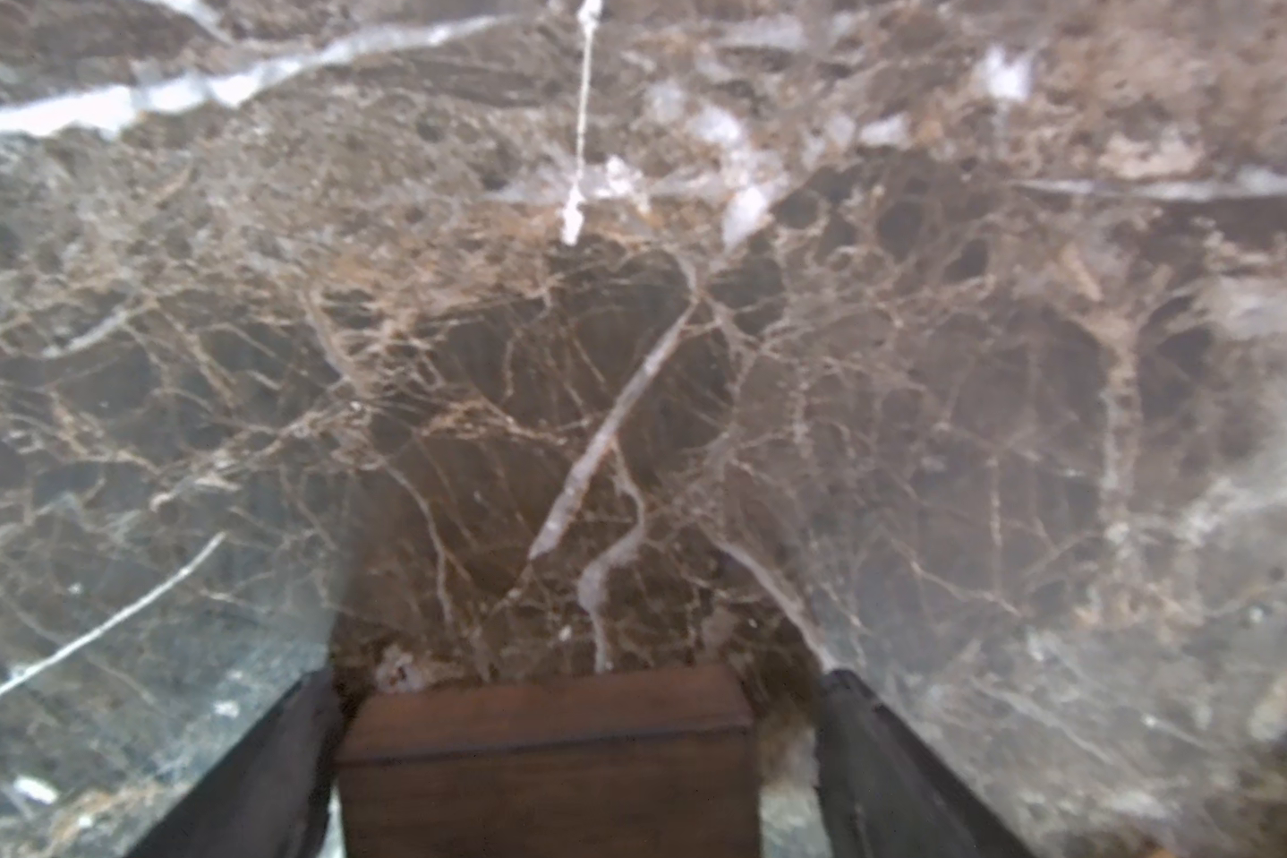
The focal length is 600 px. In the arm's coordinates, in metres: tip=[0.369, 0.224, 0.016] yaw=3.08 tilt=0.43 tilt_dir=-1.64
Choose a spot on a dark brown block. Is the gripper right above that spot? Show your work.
Dark brown block: at (549, 792)
Where the gripper would land: (579, 708)
Error right in the picture ≈ -0.005 m
Error up in the picture ≈ -0.004 m
Picture right, in the arm's axes = (cos(yaw), sin(yaw)) = (cos(3.08), sin(3.08)) = (-0.998, 0.062)
Picture up, in the arm's axes = (-sin(yaw), cos(yaw)) = (-0.062, -0.998)
Move = error right × picture right + error up × picture up = -0.005 × (-0.998, 0.062) + (-0.004) × (-0.062, -0.998) = (0.005, 0.004) m
Target = tip + move = (0.369, 0.224) + (0.005, 0.004) = (0.374, 0.228) m
Distance to move = √(0.005² + 0.004²) = 0.006 m
Lined up (within 0.02 m)? 0.006 < 0.02, so yes
